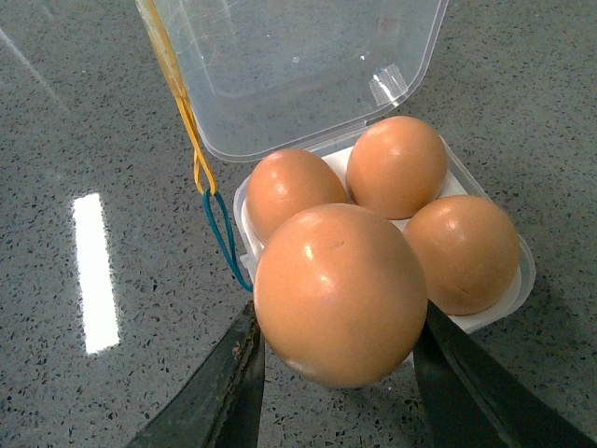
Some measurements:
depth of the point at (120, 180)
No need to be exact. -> In camera coordinates, the point at (120, 180) has a depth of 22cm.
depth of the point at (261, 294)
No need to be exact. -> In camera coordinates, the point at (261, 294) has a depth of 9cm.
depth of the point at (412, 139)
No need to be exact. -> In camera coordinates, the point at (412, 139) has a depth of 14cm.
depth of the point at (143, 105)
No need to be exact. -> In camera coordinates, the point at (143, 105) has a depth of 26cm.
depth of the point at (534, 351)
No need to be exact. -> In camera coordinates, the point at (534, 351) has a depth of 16cm.
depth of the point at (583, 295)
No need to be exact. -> In camera coordinates, the point at (583, 295) has a depth of 17cm.
